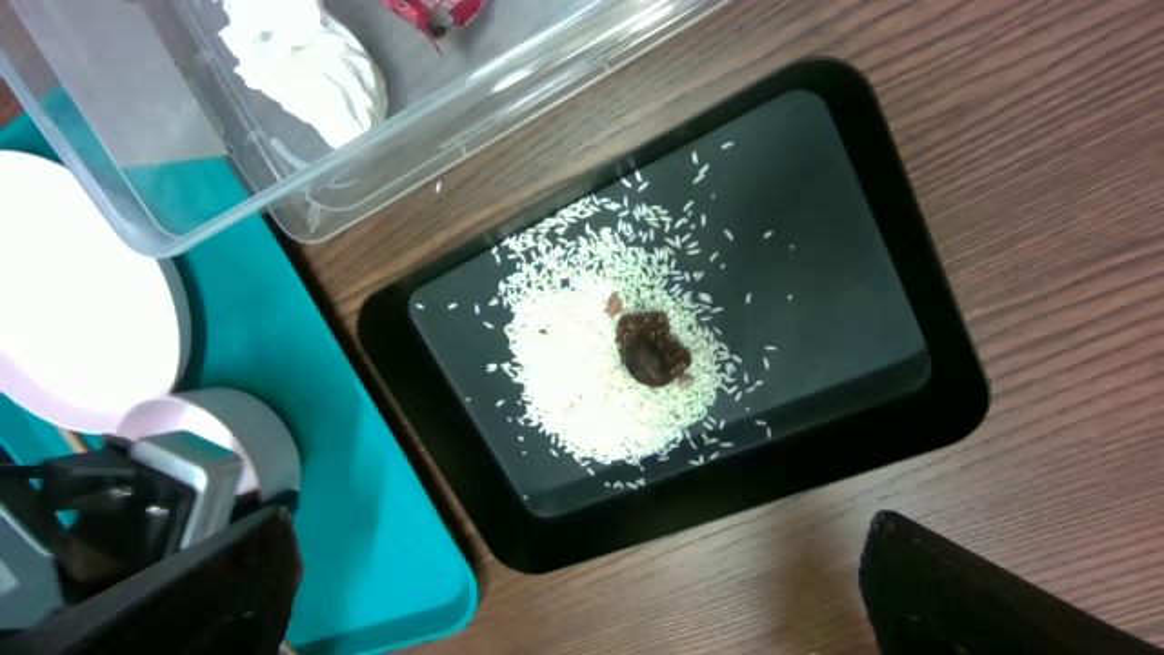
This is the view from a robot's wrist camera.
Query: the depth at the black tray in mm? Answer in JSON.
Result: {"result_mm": 311}
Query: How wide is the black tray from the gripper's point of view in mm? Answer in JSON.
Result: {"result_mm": 197}
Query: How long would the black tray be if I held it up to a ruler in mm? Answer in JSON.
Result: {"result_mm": 284}
